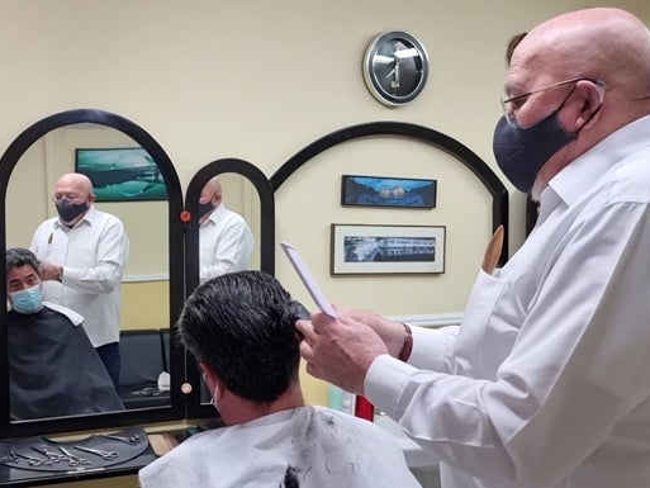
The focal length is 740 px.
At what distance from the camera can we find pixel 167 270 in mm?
2431

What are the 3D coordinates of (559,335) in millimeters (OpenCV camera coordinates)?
(292, 114, 911)

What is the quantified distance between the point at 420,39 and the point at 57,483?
190cm

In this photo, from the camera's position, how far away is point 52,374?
2.35 meters

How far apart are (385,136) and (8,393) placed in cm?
151

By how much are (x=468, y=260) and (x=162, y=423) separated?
128 cm

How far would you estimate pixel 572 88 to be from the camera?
1082 millimetres

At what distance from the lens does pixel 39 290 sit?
91.0 inches

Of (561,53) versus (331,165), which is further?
(331,165)

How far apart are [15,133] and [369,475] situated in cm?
152

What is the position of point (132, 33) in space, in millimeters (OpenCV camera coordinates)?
(-605, -662, 2350)

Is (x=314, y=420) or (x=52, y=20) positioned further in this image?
(x=52, y=20)

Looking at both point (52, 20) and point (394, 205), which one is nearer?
point (52, 20)

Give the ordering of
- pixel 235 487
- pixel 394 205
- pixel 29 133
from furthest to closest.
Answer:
pixel 394 205
pixel 29 133
pixel 235 487

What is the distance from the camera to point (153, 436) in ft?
7.77

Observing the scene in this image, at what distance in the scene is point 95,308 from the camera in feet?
7.83

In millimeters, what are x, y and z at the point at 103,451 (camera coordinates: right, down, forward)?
(-654, 614, 2209)

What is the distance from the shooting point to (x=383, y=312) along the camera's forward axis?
2.74m

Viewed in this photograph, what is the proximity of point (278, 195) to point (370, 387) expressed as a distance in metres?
1.55

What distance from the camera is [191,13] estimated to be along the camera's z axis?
2.41m

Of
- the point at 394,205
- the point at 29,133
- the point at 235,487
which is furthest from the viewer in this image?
the point at 394,205

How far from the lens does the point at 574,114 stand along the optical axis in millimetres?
1097

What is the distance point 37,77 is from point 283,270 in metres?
0.99
